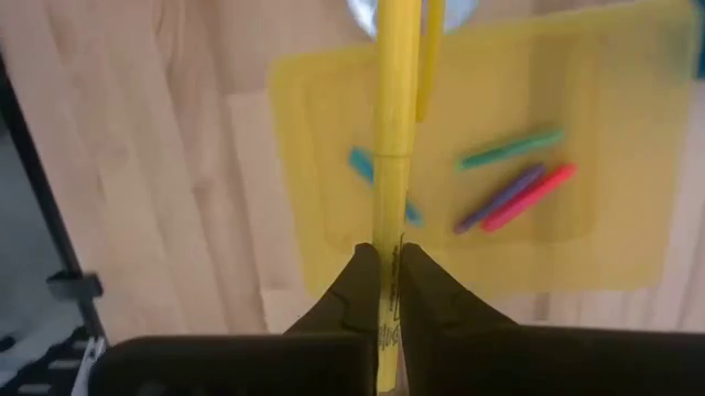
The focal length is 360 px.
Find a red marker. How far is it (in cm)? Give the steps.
Location: (522, 202)
Endpoints: (483, 229), (574, 165)
Size in pixels = √((574 - 483)² + (229 - 165)²) = 111 px
Actual size ≈ 8.8 cm
Depth = focal length × actual size / size in pixels = 360 × 8.8 / 111 = 28.5 cm
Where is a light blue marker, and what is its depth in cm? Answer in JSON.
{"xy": [358, 158], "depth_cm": 30.5}
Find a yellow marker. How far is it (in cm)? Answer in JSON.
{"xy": [392, 61], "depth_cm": 8.8}
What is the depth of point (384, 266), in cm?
9.7
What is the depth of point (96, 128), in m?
0.327
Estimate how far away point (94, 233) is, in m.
0.362
